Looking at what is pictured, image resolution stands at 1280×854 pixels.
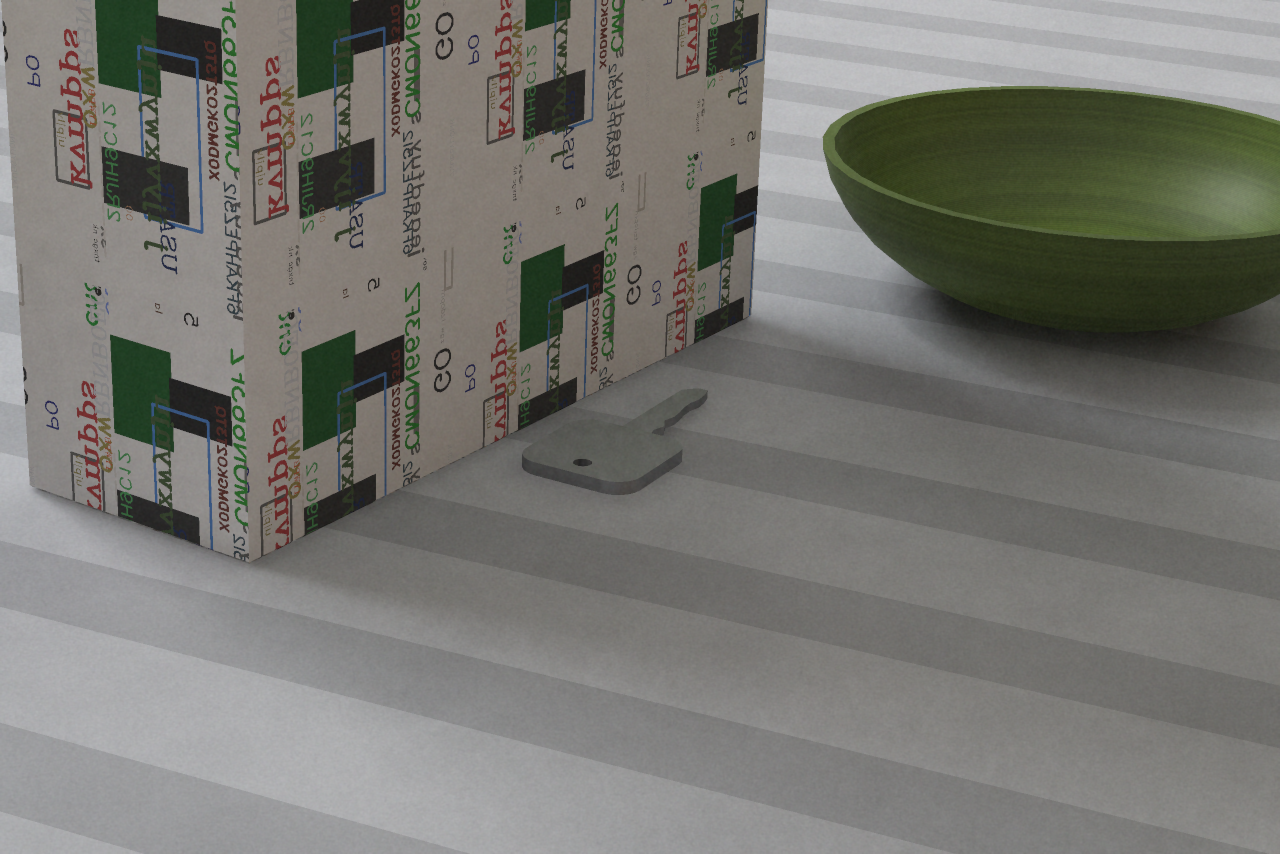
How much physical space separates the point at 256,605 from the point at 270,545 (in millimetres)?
22

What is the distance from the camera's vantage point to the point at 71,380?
1.665 feet

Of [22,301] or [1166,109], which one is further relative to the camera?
[1166,109]

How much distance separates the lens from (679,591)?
1.609 ft

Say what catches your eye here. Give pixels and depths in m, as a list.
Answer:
- bowl (1071, 187): 0.702 m

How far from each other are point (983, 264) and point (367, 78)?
6.87 inches

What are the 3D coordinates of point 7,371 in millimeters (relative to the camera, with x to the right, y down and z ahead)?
(-142, -12, 584)

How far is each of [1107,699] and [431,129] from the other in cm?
17.1

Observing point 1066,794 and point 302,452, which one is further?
point 302,452

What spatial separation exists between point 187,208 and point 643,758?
134 millimetres

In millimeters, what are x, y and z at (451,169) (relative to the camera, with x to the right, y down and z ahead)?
(-38, -51, 518)

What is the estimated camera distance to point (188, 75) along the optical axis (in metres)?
0.465

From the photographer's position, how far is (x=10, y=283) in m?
0.639

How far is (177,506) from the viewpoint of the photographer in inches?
19.71

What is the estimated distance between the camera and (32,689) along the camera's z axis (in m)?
0.446

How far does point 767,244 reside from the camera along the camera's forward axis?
68.8 centimetres

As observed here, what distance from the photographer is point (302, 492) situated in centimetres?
50.2

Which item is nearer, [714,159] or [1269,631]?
[1269,631]
